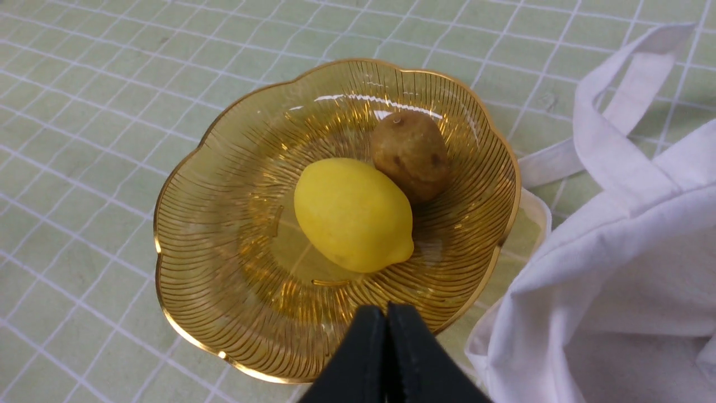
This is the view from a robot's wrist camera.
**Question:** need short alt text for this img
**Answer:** Lemon and brown item in amber bowl

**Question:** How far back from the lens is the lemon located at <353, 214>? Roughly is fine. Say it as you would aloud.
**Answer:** Thirty-one centimetres

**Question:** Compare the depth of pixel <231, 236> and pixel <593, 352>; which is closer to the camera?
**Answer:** Pixel <593, 352>

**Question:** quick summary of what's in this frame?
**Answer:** A scalloped amber see-through bowl holding a lemon and a round brown item sits on a pale green gridded surface, with white cloth with a strap on the right and a dark gripper at the bottom edge.

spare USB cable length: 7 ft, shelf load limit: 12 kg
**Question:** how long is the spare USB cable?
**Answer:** The spare USB cable is 7 ft long.

